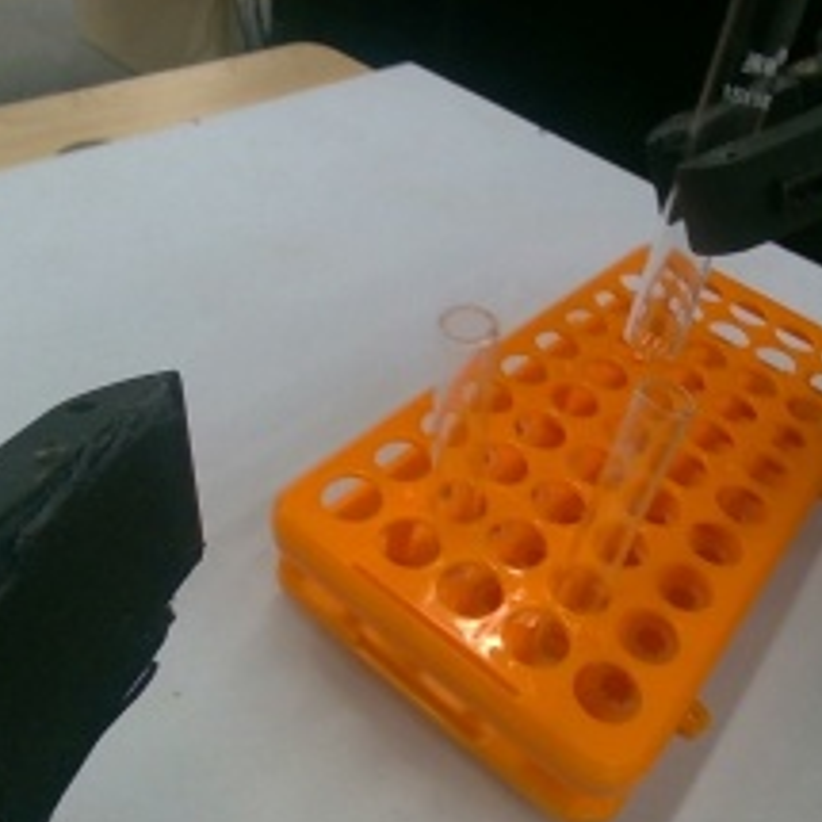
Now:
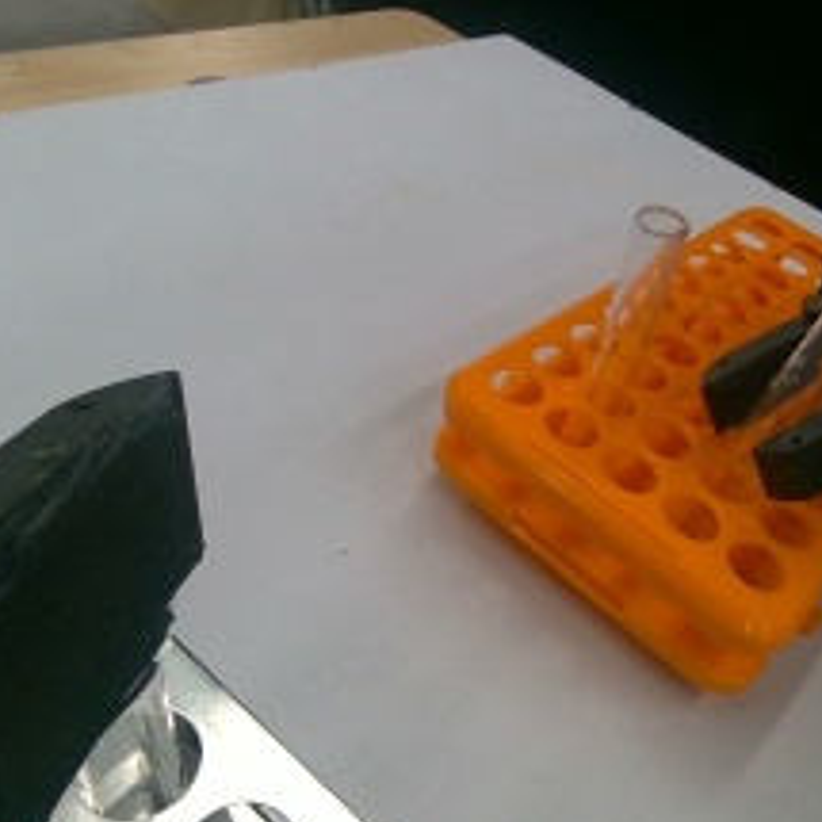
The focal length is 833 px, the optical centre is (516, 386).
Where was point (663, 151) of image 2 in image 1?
[572, 177]
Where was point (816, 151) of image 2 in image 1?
hidden
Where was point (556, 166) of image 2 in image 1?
[453, 208]
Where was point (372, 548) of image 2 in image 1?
[209, 686]
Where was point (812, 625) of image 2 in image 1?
[695, 728]
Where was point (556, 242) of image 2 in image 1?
[446, 296]
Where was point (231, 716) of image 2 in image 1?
out of view
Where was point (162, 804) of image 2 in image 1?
out of view
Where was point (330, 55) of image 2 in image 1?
[223, 103]
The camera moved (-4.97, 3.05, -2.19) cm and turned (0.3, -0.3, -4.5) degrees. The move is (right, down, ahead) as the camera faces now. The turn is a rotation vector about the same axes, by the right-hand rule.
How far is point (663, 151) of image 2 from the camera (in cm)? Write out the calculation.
In image 1: (572, 177)
Lens distortion: small
Without the rotation = (572, 177) rotated by (-0.3, 0.3, 4.5) degrees = (592, 187)
Shift in x = 592 - 663 = -71 px
Pixels from centre = 592 - 516 = 76 px
Depth = (focal length × move right - pixels from centre × move ahead) / shift = (833 × (-4.97) - 76 × (-2.19)) / (-71) = (-4140.01 - (-166.44)) / (-71) = -3973.57 / (-71) = 56.0 cm
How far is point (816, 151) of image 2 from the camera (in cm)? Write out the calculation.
In image 1: hidden, so can't triangulate
Estimated depth ≈ 109.5 cm
